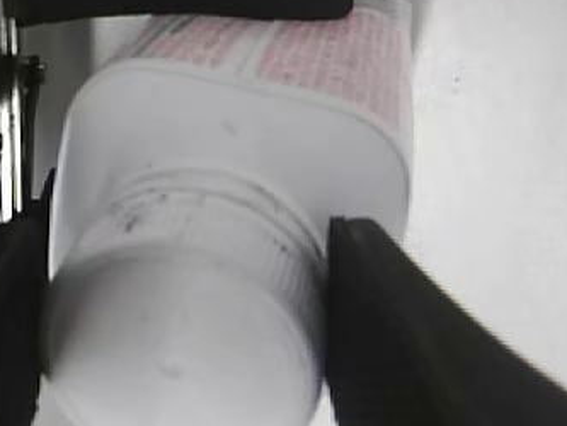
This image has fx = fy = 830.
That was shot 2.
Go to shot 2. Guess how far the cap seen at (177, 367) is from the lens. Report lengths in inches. That's 4.3 inches.
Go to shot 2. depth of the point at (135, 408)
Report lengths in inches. Maybe 4.4 inches.
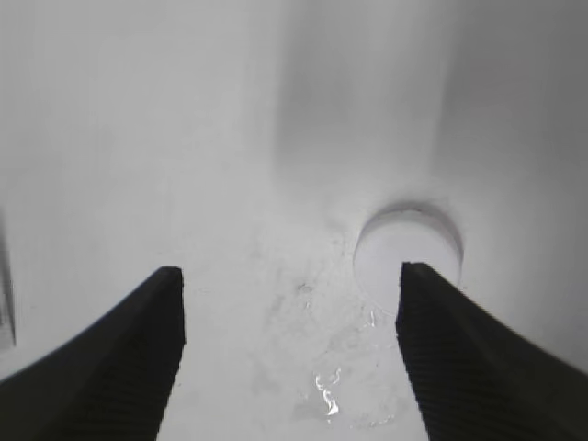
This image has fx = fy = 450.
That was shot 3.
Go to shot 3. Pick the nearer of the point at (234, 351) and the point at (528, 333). The point at (528, 333) is closest.
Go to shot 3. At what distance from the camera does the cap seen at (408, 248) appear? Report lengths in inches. About 6.9 inches.
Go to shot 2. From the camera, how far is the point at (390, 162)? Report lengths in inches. 5.0 inches or so.
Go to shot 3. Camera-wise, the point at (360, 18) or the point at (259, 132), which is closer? The point at (360, 18) is closer to the camera.
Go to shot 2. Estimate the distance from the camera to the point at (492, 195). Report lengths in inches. The camera is 8.8 inches from the point at (492, 195).
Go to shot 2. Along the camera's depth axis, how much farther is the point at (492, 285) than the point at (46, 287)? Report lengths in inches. 5.0 inches behind.
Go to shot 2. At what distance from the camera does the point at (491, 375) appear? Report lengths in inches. That's 3.3 inches.
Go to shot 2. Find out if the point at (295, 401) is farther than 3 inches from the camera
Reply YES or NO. YES
